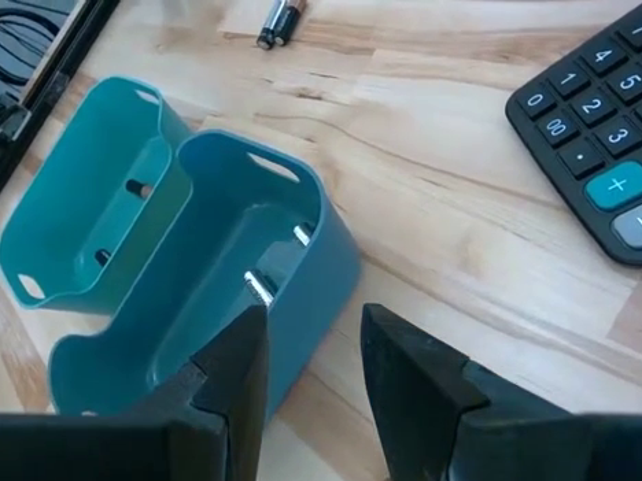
Question: In standard image pixel coordinates, would the check x(the silver-and-black cylindrical battery at (283,32)) > x(the black calculator) pass?
Answer: no

Question: To stretch a string straight from the camera to one object, which needs the shorter string, the silver-and-black cylindrical battery at (283,32) or the black calculator?
Answer: the black calculator

Question: With y pointing up, when moving the mouse from the silver-and-black cylindrical battery at (283,32) to the black calculator, is the vertical offset positive or negative?
Answer: negative

Question: If y coordinates were measured upward from the bottom edge of the photo, which of the silver-and-black cylindrical battery at (283,32) or the black calculator would have the smaller y?
Answer: the black calculator

Question: In a frame centered on the black calculator with image x pointing right, is the x coordinate of the silver-and-black cylindrical battery at (283,32) positive or negative?
Answer: negative

